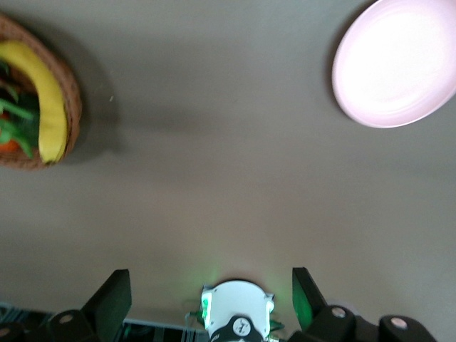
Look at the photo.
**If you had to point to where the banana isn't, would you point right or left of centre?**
right

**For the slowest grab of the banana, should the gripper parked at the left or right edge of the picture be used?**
right

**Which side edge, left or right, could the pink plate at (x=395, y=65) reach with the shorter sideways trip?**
right

